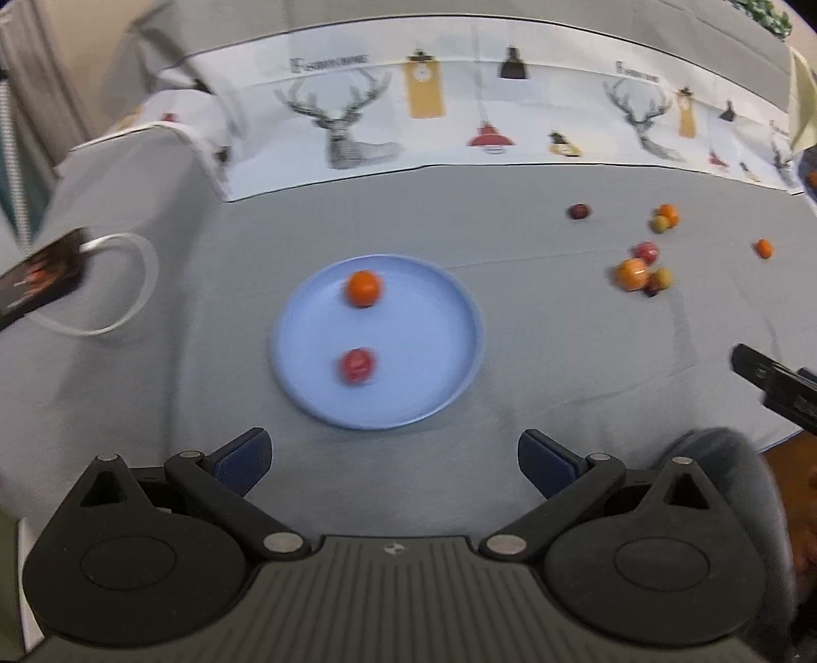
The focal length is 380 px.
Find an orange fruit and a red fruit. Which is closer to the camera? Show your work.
Orange fruit: at (364, 287), depth ~ 38.6 cm
Red fruit: at (356, 365), depth ~ 33.8 cm
Depths: 33.8 < 38.6
Closer to the camera: red fruit
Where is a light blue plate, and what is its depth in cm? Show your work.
Pixel: (424, 326)
Edge pixels: (271, 360), (482, 325)
Apparent size = sqrt((482 - 271)**2 + (360 - 325)**2) = 214 px
Real size ~ 20.3 cm
Distance = focal length * real size / apparent size = 380 * 20.3 / 214 = 36.0 cm
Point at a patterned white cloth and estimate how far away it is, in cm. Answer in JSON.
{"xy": [460, 111], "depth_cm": 57.1}
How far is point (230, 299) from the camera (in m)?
0.419
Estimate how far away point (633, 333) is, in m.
0.371
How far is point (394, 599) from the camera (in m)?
0.047
